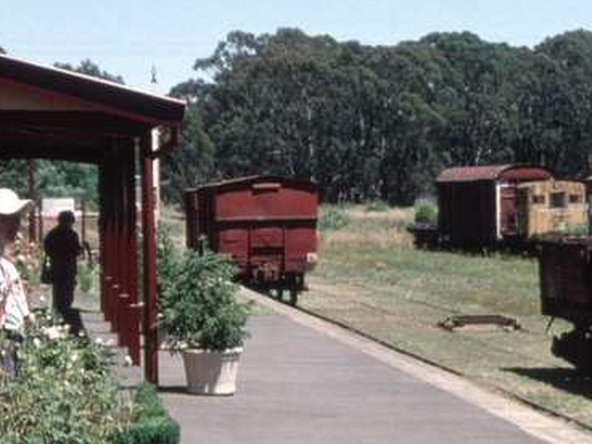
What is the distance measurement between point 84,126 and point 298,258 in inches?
755

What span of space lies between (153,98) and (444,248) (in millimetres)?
41736

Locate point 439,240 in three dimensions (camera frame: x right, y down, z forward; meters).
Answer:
(5.72, 0.74, 54.42)

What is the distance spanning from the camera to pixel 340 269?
43.4 m

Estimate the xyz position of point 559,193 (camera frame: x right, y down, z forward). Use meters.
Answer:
(8.85, -0.95, 45.82)

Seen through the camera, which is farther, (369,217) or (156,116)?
(369,217)

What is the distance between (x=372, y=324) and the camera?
2462 cm

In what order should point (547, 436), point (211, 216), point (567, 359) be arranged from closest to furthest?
1. point (547, 436)
2. point (567, 359)
3. point (211, 216)

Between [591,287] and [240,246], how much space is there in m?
16.0

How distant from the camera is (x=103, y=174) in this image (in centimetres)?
1981

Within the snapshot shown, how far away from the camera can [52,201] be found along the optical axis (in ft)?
155

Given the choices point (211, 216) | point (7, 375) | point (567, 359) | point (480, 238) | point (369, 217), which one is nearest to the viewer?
point (7, 375)

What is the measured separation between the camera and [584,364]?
55.7ft

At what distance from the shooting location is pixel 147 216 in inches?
527

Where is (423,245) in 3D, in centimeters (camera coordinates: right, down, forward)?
(524, 96, 5611)

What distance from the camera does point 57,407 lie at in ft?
18.5

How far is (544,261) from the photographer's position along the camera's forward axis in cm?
1831

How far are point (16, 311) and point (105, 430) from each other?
1526 millimetres

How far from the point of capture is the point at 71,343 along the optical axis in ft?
22.4

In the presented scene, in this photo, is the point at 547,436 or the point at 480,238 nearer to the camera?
the point at 547,436

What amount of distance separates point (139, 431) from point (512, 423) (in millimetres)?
5052

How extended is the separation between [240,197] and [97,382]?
82.3 feet

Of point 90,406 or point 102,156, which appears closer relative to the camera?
point 90,406
